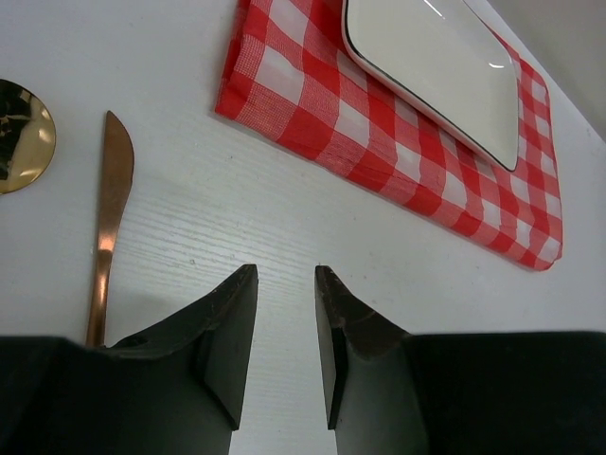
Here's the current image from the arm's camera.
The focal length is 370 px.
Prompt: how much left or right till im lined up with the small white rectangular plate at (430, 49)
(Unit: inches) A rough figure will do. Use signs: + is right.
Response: +5

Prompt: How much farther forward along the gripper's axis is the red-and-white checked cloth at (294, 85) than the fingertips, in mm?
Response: 139

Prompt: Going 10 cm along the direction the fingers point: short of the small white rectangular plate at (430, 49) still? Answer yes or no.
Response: Yes

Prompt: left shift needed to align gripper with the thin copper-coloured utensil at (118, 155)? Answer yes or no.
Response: Yes

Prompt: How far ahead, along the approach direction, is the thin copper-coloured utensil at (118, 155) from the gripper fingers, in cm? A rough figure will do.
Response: 7

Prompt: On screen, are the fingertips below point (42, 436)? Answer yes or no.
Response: No

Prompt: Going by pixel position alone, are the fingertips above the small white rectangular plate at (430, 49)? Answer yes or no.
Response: No

